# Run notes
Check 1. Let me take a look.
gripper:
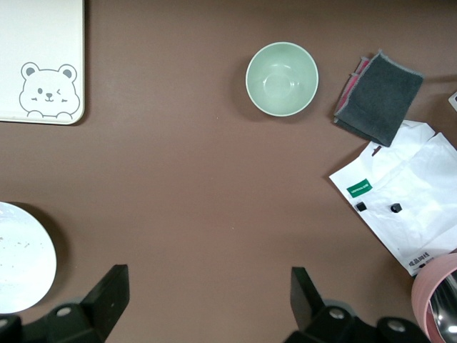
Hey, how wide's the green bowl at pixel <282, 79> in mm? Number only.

122

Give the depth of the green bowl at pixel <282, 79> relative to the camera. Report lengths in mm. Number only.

498

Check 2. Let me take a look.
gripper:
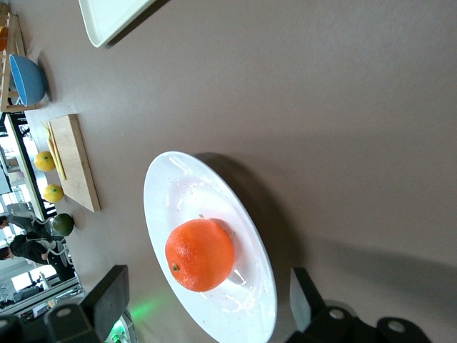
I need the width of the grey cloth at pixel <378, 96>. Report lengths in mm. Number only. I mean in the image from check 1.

123

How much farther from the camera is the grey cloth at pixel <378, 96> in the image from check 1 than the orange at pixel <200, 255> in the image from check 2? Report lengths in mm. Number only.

228

